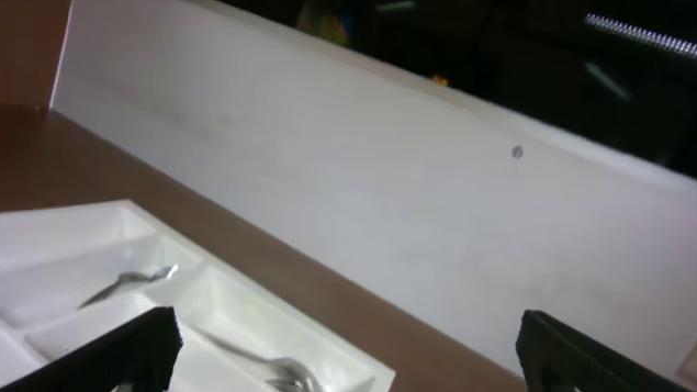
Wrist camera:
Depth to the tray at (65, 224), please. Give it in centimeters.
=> Approx. 42.9 cm.
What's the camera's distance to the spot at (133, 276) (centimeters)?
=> Approx. 42.6 cm.
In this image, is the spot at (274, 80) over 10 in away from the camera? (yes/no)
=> Yes.
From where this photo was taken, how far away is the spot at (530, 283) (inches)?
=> Approx. 23.0 in.
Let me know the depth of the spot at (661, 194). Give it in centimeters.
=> Approx. 52.4 cm.
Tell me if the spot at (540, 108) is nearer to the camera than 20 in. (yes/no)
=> No.
